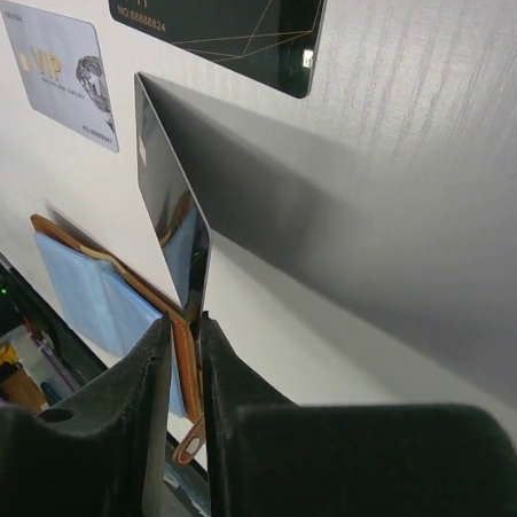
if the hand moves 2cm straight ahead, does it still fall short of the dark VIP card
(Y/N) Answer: Y
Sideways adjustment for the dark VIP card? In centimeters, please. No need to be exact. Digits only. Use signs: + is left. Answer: -2
